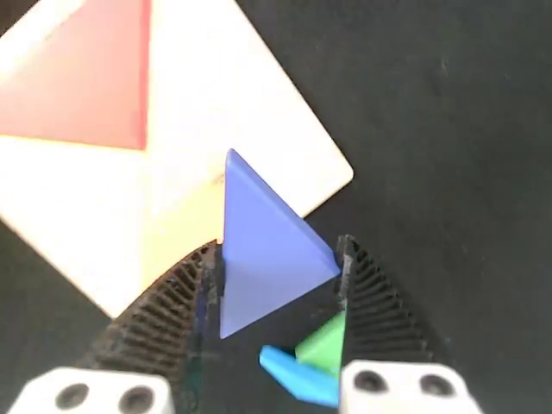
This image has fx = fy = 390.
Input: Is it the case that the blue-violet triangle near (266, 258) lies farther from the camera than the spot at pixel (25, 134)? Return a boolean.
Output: false
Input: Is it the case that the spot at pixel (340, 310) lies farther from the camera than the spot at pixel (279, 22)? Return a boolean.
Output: true
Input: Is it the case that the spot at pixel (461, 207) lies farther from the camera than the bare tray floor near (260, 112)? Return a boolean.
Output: true
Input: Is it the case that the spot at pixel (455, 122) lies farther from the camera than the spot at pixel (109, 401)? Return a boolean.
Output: true
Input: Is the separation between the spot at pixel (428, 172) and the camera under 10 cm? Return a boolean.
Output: false
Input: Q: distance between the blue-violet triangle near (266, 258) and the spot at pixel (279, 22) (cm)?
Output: Close to 9.4 cm.
